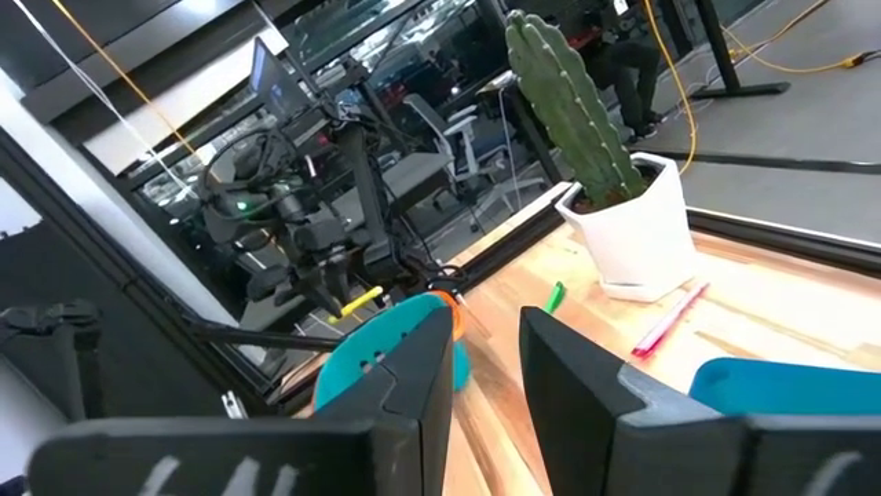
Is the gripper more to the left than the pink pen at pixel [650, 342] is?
Yes.
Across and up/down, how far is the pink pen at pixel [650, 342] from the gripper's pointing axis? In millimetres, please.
right by 207, then down by 211
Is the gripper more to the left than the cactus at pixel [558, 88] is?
Yes.
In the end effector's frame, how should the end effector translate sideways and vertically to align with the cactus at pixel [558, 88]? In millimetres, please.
right by 103, then up by 47
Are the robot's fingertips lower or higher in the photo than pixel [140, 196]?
Lower.
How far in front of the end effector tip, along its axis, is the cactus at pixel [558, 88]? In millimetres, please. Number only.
402
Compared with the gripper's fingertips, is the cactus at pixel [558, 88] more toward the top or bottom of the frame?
Top.
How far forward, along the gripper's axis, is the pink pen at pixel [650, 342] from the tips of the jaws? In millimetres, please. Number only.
321
